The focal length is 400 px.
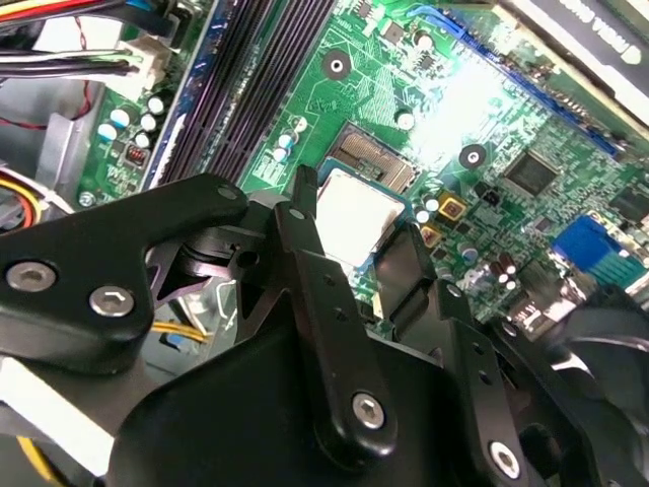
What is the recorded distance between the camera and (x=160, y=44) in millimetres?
157

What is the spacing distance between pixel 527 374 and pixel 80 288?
4.11 inches

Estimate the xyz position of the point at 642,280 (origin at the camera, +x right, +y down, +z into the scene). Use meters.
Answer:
(0.146, 0.018, 0.182)

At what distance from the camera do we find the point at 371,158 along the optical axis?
0.186 metres

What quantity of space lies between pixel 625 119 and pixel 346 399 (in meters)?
0.105

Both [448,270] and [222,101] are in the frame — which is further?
[448,270]

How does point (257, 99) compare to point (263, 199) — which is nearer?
point (263, 199)

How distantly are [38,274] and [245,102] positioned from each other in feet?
0.420

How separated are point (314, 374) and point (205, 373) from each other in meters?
0.018

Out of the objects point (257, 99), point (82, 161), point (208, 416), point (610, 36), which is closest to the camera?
point (208, 416)

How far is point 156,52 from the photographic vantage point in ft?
0.496

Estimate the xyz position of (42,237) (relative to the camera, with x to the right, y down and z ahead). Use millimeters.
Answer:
(-49, -1, 69)

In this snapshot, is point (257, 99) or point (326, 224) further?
point (257, 99)

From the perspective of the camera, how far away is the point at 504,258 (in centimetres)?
21.0

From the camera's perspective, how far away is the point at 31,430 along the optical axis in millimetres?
62

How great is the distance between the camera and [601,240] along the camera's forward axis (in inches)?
7.29

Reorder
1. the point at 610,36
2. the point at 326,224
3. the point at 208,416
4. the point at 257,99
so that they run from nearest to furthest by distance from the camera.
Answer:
1. the point at 208,416
2. the point at 610,36
3. the point at 326,224
4. the point at 257,99

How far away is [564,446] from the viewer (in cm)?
9.0

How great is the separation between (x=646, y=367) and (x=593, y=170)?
0.303ft

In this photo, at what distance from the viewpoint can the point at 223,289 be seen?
0.232 m

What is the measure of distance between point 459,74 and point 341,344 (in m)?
0.140

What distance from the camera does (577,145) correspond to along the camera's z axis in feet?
0.596

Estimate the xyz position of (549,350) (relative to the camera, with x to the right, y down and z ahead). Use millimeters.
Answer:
(97, 47, 172)
